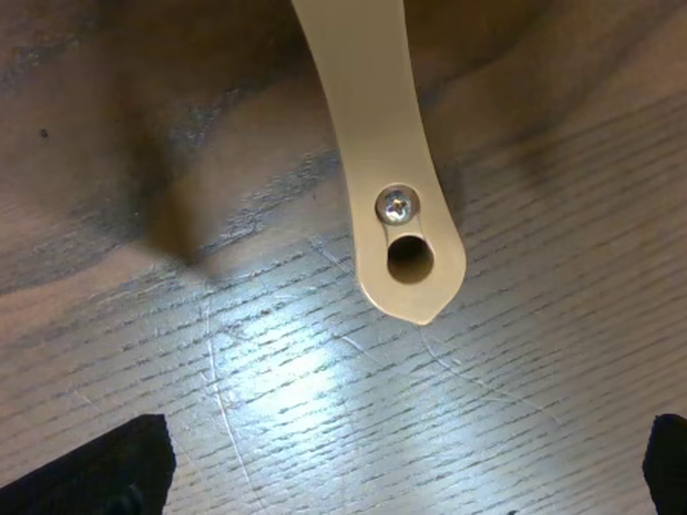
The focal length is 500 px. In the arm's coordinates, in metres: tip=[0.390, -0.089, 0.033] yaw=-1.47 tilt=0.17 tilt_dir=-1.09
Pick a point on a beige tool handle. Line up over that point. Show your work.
Beige tool handle: pixel (411, 261)
Where the gripper would land: (379, 345)
Error right in the picture ≈ 0.006 m
Error up in the picture ≈ 0.029 m
Picture right, in the arm's axes = (cos(yaw), sin(yaw)) = (cos(-1.47), sin(-1.47)) = (0.101, -0.995)
Picture up, in the arm's axes = (-sin(yaw), cos(yaw)) = (0.995, 0.101)
Move = error right · picture right + error up · picture up = 0.006 · (0.101, -0.995) + 0.029 · (0.995, 0.101) = (0.029, -0.003) m
Target = tip + move = (0.390, -0.089) + (0.029, -0.003) = (0.419, -0.092) m
Distance to move = √(0.029² + (-0.003)²) = 0.029 m
Already lined up (within 0.02 m)? 0.029 ≥ 0.02, so no
